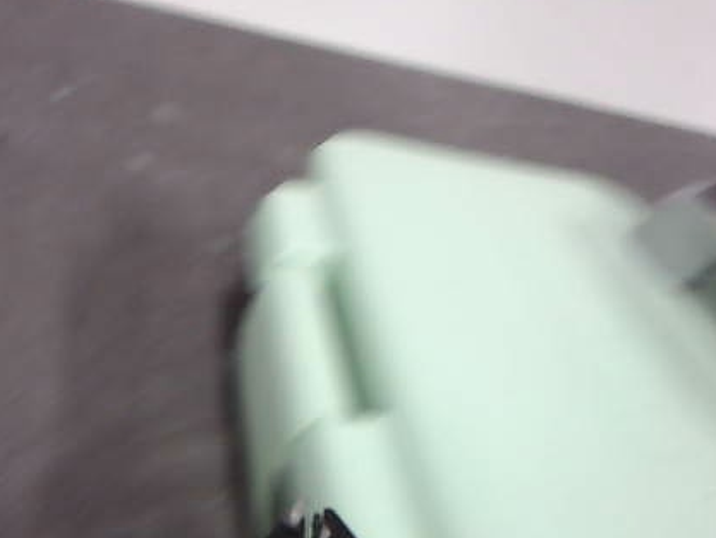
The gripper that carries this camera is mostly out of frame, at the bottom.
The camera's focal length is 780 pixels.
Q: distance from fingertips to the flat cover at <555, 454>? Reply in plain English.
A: The flat cover at <555, 454> lies roughly 4.6 in from the fingertips.
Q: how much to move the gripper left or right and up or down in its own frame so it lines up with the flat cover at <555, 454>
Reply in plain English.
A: The in-plane displacement from the gripper axis to the flat cover at <555, 454> amounts to 2.7 in to the right and 1.3 in down.
